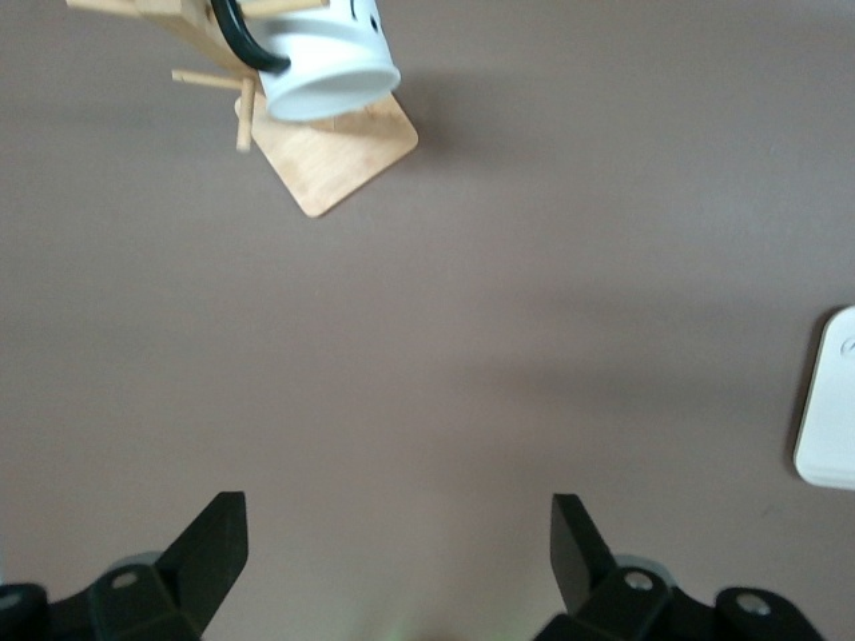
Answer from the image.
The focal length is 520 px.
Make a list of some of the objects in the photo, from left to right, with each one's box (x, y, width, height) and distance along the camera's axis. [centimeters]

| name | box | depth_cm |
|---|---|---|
| wooden mug rack | [67, 0, 351, 218] | 60.1 |
| white plastic object | [250, 0, 151, 122] | 31.0 |

